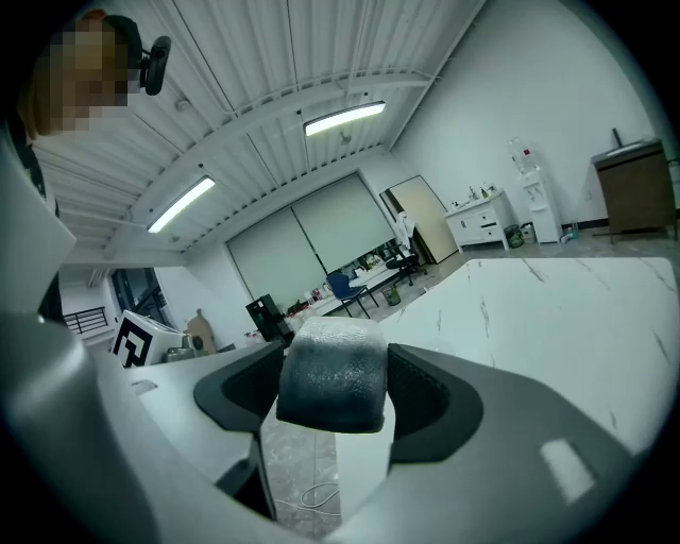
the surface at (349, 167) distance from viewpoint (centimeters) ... 326
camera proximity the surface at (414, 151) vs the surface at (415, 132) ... surface at (415, 132)
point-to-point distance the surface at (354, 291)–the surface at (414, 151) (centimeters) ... 314
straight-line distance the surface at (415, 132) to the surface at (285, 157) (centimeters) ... 252
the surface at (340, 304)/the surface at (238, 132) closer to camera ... surface at (238, 132)
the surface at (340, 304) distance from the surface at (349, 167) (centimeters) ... 303
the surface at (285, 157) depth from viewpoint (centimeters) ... 233
